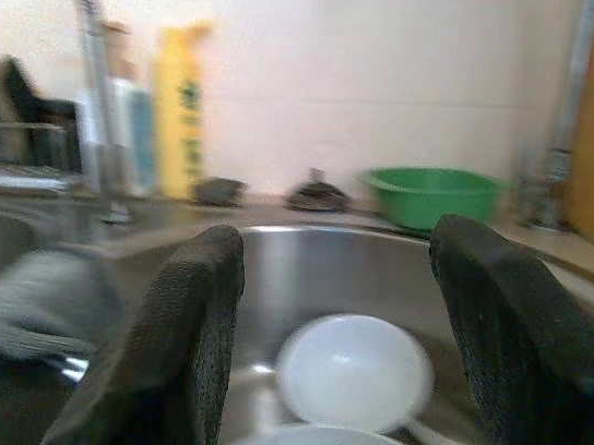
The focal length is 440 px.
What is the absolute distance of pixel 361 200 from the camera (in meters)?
0.555

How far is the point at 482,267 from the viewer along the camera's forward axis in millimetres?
72

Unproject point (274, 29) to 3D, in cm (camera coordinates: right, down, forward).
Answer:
(-2.7, -23.3, 52.7)

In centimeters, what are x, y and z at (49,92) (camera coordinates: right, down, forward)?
(-31.0, -16.4, 55.0)

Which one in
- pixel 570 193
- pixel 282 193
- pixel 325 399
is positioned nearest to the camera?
pixel 325 399

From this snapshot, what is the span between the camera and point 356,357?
448mm

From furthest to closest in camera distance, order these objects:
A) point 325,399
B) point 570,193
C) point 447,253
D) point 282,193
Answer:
point 282,193
point 570,193
point 325,399
point 447,253

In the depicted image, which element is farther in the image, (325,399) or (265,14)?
(265,14)

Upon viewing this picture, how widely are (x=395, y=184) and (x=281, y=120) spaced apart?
164 millimetres

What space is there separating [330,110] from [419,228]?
0.192 meters

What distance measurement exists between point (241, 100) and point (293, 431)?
1.259 feet

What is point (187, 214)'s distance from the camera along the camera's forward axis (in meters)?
0.506

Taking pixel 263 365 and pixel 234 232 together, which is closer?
pixel 234 232

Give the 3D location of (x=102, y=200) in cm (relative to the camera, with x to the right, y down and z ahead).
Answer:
(-20.5, -2.4, 46.6)

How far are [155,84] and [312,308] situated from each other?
0.310 meters

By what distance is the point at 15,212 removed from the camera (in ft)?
1.625

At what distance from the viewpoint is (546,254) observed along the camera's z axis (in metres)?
0.411

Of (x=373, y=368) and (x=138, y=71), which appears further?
(x=138, y=71)

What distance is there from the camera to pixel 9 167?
0.522 meters

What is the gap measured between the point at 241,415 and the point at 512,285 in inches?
16.15

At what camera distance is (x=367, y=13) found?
519mm

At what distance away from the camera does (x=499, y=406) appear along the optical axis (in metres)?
0.069

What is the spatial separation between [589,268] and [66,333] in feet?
1.385
